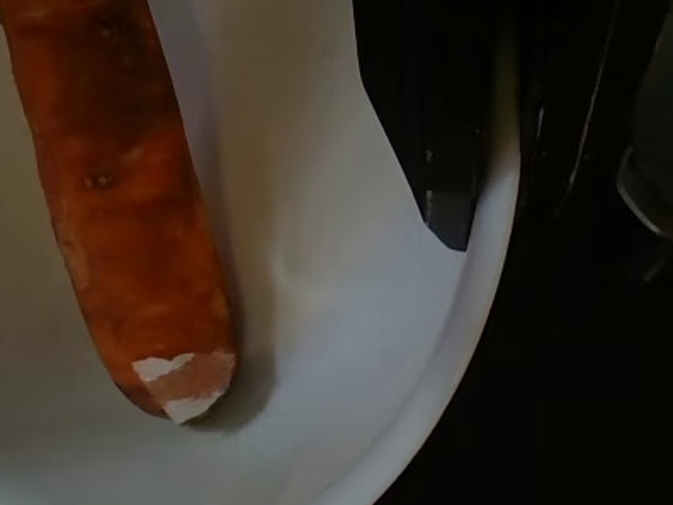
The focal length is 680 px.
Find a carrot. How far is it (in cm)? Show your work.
Pixel: (111, 160)
Edge pixels: (40, 173), (183, 131)
Apparent size = sqrt((183 - 40)**2 + (173 - 131)**2) = 149 px
Real size ~ 3.0 cm
Depth = focal length * real size / apparent size = 680 * 3.0 / 149 = 13.7 cm
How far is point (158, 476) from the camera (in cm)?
13.8
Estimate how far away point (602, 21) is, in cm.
6.2
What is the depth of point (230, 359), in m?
0.143
